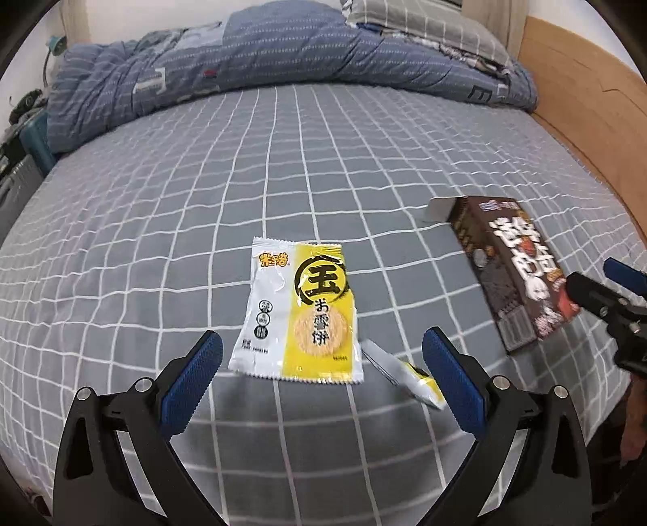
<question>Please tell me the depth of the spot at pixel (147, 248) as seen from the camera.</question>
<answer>0.219 m.</answer>
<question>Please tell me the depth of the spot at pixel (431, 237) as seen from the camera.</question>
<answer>0.230 m.</answer>
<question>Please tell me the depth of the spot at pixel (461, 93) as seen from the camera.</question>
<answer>0.598 m.</answer>
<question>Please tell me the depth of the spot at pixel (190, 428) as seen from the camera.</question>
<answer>0.130 m.</answer>
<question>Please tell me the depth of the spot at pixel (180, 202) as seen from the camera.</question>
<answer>0.264 m.</answer>
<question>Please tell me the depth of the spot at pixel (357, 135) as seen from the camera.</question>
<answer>0.375 m.</answer>
